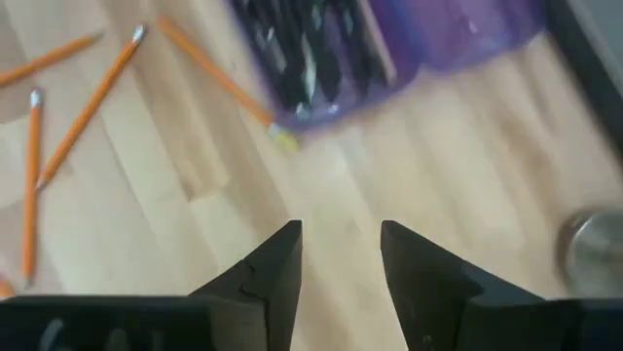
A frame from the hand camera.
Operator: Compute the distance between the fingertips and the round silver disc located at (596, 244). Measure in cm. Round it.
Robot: 31 centimetres.
